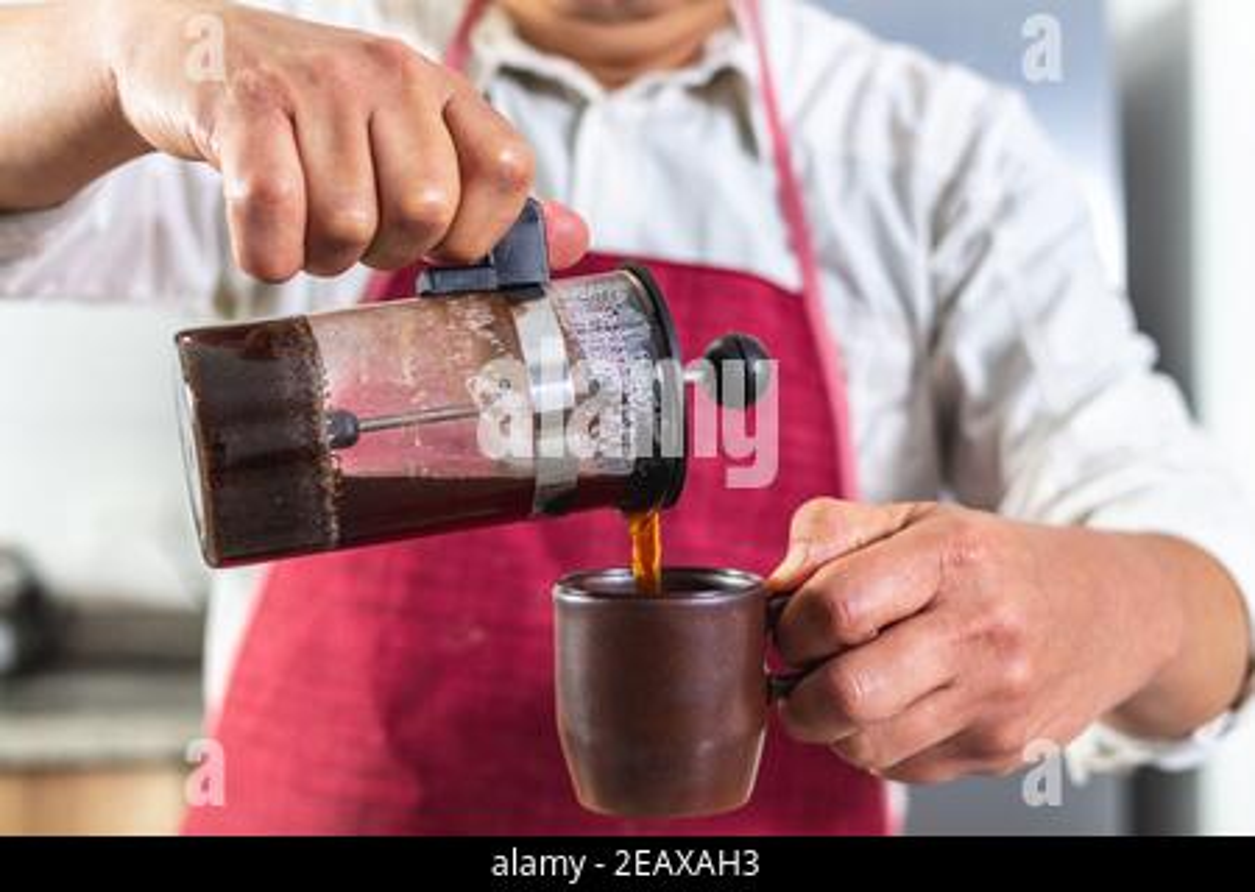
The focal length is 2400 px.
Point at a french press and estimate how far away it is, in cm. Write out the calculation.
Position in the image: (444, 408)
Endpoints: (188, 452), (762, 352)
Size in pixels = √((762 - 188)² + (452 - 352)²) = 583 px
Physical size ≈ 17.8 cm
Distance = focal length × physical size / size in pixels = 2400 × 17.8 / 583 = 73.3 cm
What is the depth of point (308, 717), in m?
1.06
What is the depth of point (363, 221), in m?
0.70
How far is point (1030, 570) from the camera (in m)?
0.89
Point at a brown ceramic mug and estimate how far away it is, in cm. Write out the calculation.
Position in the image: (665, 689)
Endpoints: (662, 815), (670, 570)
Size in pixels = √((670 - 662)² + (815 - 570)²) = 245 px
Physical size ≈ 7.9 cm
Distance = focal length × physical size / size in pixels = 2400 × 7.9 / 245 = 77.4 cm
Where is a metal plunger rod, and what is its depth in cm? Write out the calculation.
Position in the image: (706, 374)
Endpoints: (327, 430), (768, 363)
Size in pixels = √((768 - 327)² + (430 - 363)²) = 446 px
Physical size ≈ 14.2 cm
Distance = focal length × physical size / size in pixels = 2400 × 14.2 / 446 = 76.4 cm
